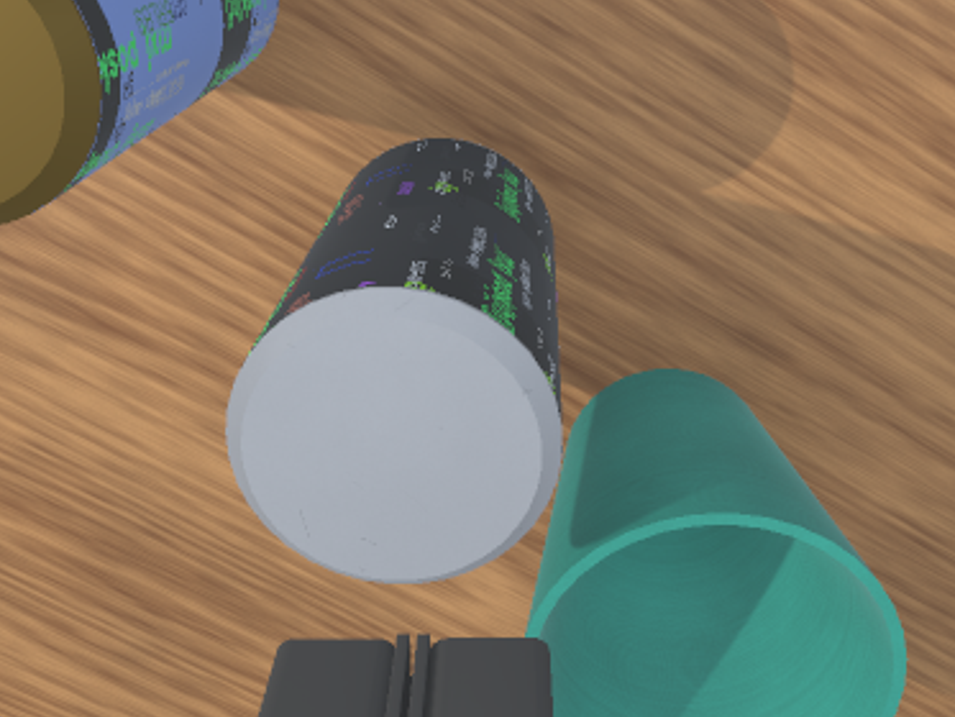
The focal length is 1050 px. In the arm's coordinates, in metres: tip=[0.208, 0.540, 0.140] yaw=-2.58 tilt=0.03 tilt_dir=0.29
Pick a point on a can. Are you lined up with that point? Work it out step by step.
Can: at (410, 372)
Going straight down, the gripper lands at: (464, 366)
Gap right in the picture ≈ -0.010 m
Gap up in the picture ≈ -0.002 m
Picture right, in the arm's axes = (cos(yaw), sin(yaw)) = (cos(-2.58), sin(-2.58)) = (-0.846, -0.533)
Picture up, in the arm's axes = (-sin(yaw), cos(yaw)) = (0.533, -0.846)
Move = gap right × picture right + gap up × picture up = -0.010 × (-0.846, -0.533) + (-0.002) × (0.533, -0.846) = (0.007, 0.007) m
Target = tip + move = (0.208, 0.540) + (0.007, 0.007) = (0.215, 0.547) m
Distance to move = √(0.007² + 0.007²) = 0.010 m
Lined up (within 0.02 m)? 0.010 < 0.02, so yes
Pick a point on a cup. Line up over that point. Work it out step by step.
Cup: at (705, 615)
Going straight down, the gripper lands at: (464, 366)
Gap right in the picture ≈ 0.065 m
Gap up in the picture ≈ -0.125 m
Picture right, in the arm's axes = (cos(yaw), sin(yaw)) = (cos(-2.58), sin(-2.58)) = (-0.846, -0.533)
Picture up, in the arm's axes = (-sin(yaw), cos(yaw)) = (0.533, -0.846)
Move = gap right × picture right + gap up × picture up = 0.065 × (-0.846, -0.533) + (-0.125) × (0.533, -0.846) = (-0.122, 0.071) m
Target = tip + move = (0.208, 0.540) + (-0.122, 0.071) = (0.086, 0.611) m
Distance to move = √((-0.122)² + 0.071²) = 0.141 m
Lined up already (within 0.02 m)? 0.141 ≥ 0.02, so no
